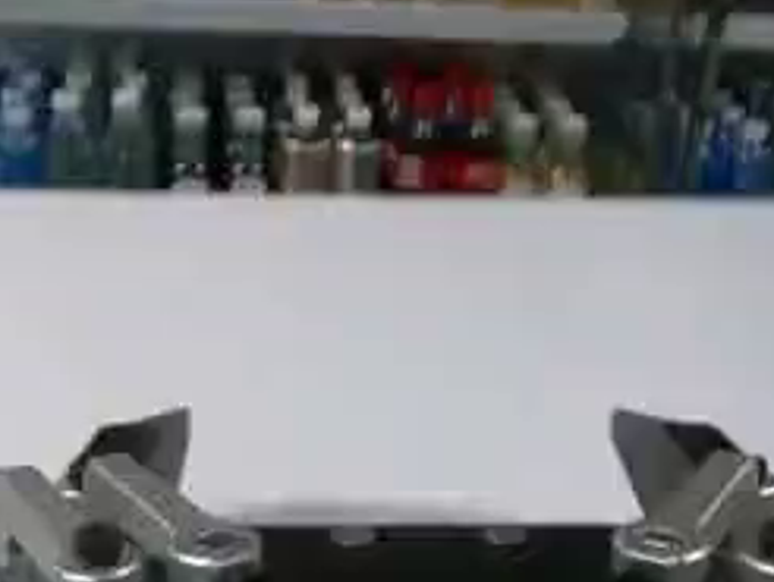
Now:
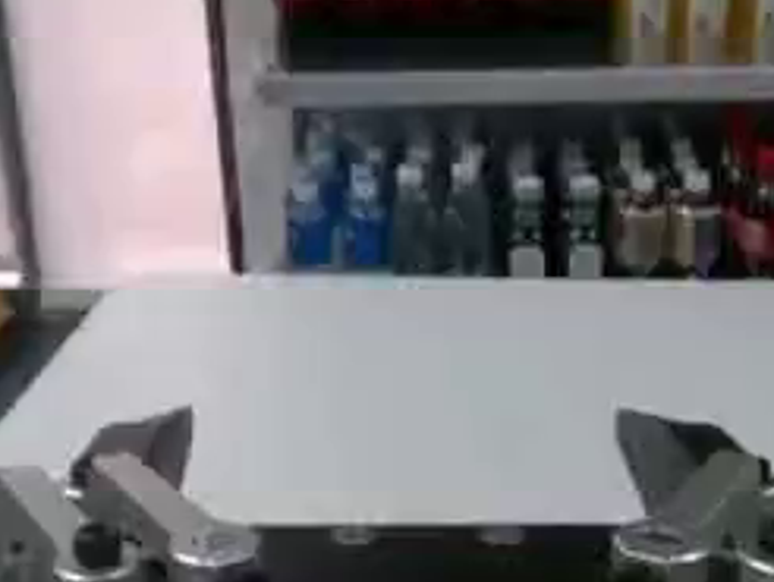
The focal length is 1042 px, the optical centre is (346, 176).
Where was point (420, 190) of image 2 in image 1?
[77, 117]
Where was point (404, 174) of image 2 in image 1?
[60, 100]
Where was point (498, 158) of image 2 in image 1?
[162, 88]
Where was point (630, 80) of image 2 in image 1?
[297, 11]
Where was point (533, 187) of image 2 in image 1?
[197, 118]
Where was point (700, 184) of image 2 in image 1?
[360, 119]
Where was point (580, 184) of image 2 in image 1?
[245, 115]
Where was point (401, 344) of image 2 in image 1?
[36, 271]
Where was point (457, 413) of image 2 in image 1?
[97, 345]
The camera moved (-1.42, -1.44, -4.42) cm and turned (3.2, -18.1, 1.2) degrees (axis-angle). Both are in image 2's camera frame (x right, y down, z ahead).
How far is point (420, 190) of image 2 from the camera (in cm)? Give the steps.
In image 1: (77, 117)
Lens distortion: small
With the camera's turn undone = (77, 117) rotated by (-3.2, 18.1, -1.2) degrees = (412, 179)
Parallax in y = 179 - 190 = -11 px
Pixels from centre = 179 - 176 = 3 px
Depth = (focal length × move down - pixels from centre × move ahead) / parallax = (1042 × (-1.44) - 3 × (-4.42)) / (-11) = (-1500.48 - (-13.26)) / (-11) = -1487.22 / (-11) = 135.2 cm
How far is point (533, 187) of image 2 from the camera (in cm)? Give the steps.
In image 1: (197, 118)
Lens distortion: small
With the camera's turn undone = (197, 118) rotated by (-3.2, 18.1, -1.2) degrees = (528, 176)
Parallax in y = 176 - 187 = -11 px
Pixels from centre = 176 - 176 = 0 px
Depth = (focal length × move down - pixels from centre × move ahead) / parallax = (1042 × (-1.44) - 0 × (-4.42)) / (-11) = (-1500.48 - 0) / (-11) = -1500.48 / (-11) = 136.4 cm
